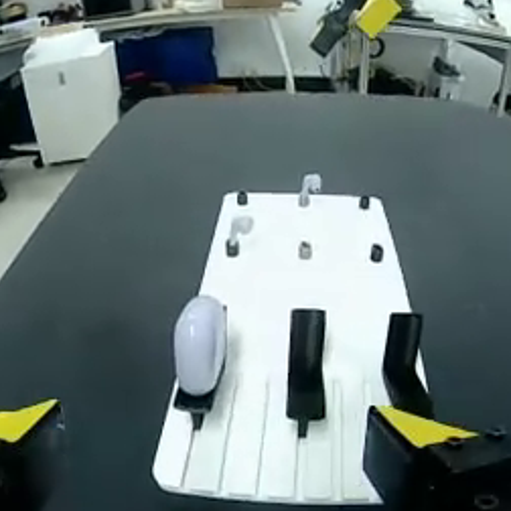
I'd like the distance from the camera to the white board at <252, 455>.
8.5 inches
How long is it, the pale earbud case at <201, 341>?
2.2 inches
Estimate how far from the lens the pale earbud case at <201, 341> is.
8.7 inches
